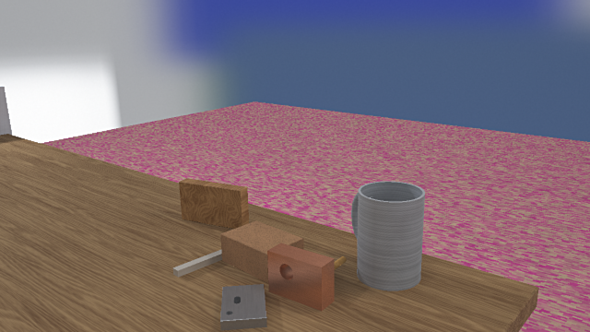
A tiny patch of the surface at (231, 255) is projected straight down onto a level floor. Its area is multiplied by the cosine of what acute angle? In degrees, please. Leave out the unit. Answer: 90
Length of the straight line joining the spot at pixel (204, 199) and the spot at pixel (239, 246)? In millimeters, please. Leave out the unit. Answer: 180
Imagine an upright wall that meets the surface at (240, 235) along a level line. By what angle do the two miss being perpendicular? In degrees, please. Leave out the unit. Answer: 1
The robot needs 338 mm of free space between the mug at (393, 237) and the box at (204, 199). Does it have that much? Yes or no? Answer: no
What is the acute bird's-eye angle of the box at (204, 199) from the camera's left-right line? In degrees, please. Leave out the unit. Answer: 26
